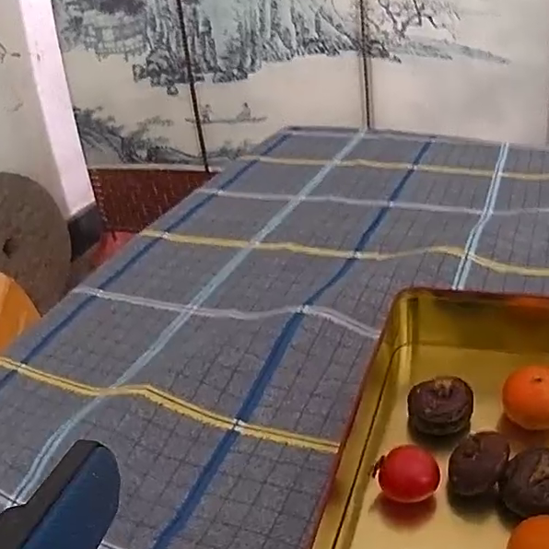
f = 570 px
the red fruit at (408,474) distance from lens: 273 mm.
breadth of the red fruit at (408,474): 32 mm.
